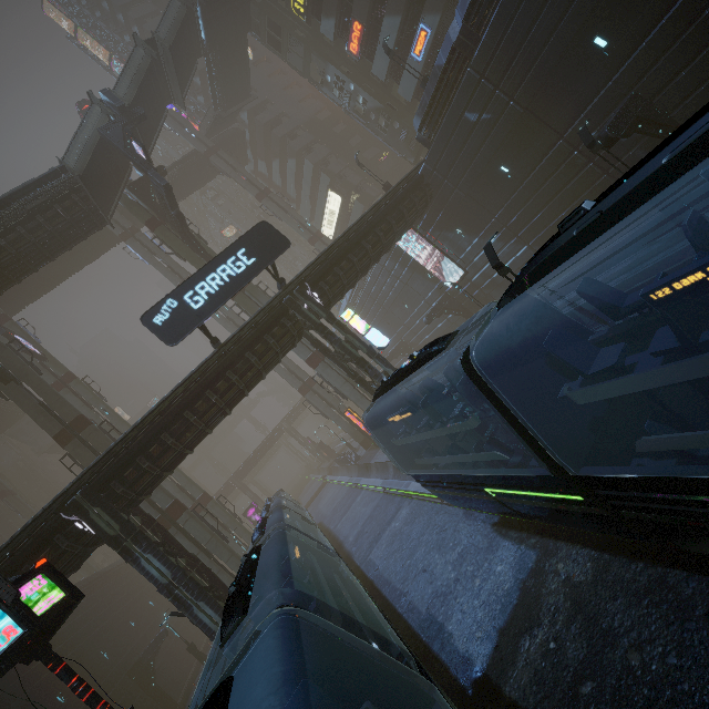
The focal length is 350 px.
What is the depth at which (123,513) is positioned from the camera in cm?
1648

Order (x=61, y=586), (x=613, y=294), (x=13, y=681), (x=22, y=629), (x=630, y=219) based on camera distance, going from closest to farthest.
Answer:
(x=613, y=294) → (x=22, y=629) → (x=61, y=586) → (x=630, y=219) → (x=13, y=681)

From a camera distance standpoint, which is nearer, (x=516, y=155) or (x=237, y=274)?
(x=237, y=274)

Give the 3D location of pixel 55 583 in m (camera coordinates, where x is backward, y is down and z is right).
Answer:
(-9.25, 5.97, -7.79)

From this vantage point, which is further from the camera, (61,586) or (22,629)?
(61,586)

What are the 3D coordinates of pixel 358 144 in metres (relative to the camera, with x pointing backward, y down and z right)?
(-50.81, -30.09, 0.56)

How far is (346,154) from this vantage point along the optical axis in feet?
163

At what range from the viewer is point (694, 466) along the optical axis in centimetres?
431

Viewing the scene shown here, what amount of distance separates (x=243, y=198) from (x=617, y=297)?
82741 millimetres

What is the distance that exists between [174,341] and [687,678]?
56.9 ft

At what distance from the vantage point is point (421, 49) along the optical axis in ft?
90.9

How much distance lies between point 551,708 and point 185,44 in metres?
47.4

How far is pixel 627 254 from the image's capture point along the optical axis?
16.9 meters

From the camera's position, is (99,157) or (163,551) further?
(99,157)

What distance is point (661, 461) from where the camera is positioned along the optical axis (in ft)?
18.6

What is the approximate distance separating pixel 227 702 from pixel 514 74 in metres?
23.6

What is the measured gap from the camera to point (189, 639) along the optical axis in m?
39.2

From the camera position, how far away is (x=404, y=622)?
1304 cm

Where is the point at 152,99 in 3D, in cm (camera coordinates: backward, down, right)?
(-3003, -2163, -1713)

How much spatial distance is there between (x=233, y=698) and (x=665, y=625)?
743 centimetres

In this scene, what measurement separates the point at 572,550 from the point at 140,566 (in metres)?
16.3

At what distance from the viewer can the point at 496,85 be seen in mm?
18203

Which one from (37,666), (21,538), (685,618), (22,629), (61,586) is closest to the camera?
(685,618)
